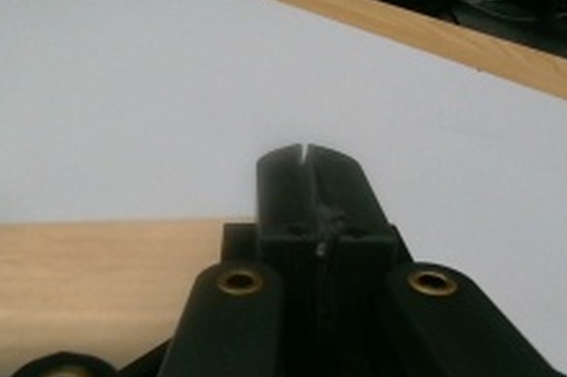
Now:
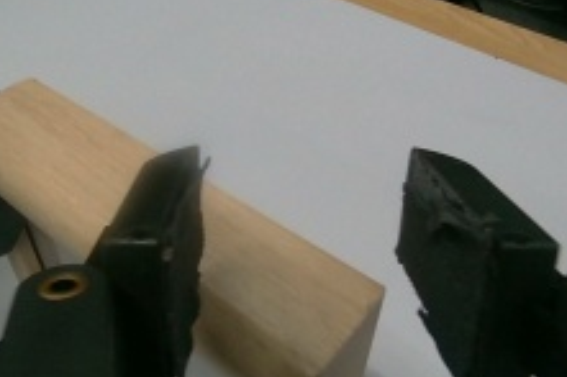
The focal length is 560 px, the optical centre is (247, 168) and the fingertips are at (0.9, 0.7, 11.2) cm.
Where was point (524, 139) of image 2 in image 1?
[511, 151]
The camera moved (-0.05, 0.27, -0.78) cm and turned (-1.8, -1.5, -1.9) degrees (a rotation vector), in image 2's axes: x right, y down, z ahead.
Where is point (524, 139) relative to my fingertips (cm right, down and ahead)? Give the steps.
Same point in image 1: (511, 151)
Lens distortion: small
Corrected for the turn = (511, 151) rotated by (1.8, 1.5, 1.9) degrees = (530, 142)
Shift in x = 530 - 524 = 6 px, too small to triangulate
Depth ≈ 32.9 cm
Right of the camera = (x - centre x) · depth / focal length = (524 - 247) · 32.9 / 560 = 16.3 cm
Down from the camera = (y - centre y) · depth / focal length = (139 - 168) · 32.9 / 560 = -1.7 cm
Offset = (right, down, depth) - fingertips = (16.3, -1.7, 32.9) - (0.9, 0.7, 11.2) = (15.4, -2.4, 21.7) cm
Would the fingertips close on that exact spot? no
